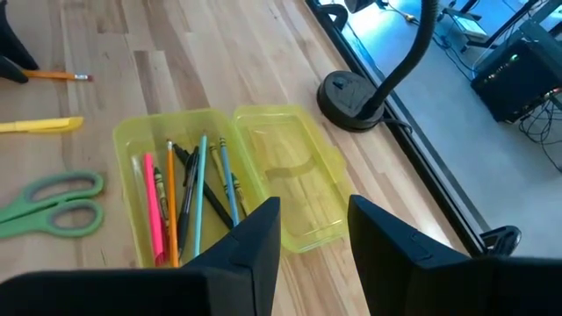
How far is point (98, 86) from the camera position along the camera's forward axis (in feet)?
1.26

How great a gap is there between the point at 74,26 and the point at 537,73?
307.8 cm

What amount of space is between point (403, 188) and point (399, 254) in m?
0.44

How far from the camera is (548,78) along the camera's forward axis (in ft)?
7.33

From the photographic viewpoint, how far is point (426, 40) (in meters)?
0.39

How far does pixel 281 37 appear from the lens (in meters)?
0.59

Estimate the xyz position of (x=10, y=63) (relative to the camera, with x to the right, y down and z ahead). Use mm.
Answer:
(-329, -113, 334)

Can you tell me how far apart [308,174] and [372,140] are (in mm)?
160

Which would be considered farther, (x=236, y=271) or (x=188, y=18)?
(x=188, y=18)

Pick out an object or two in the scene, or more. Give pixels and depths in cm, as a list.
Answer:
- yellow-green supply box [132,152]: 35.2 cm

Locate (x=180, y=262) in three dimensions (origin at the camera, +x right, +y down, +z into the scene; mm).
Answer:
(-114, 110, 301)

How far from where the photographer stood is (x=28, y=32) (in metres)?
0.39

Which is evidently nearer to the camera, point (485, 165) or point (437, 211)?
point (437, 211)

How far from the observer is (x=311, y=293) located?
33.4 cm

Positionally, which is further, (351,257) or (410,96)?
(410,96)

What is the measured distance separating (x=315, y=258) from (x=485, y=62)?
319.5cm

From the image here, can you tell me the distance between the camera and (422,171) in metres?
0.49

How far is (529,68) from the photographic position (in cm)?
234.5
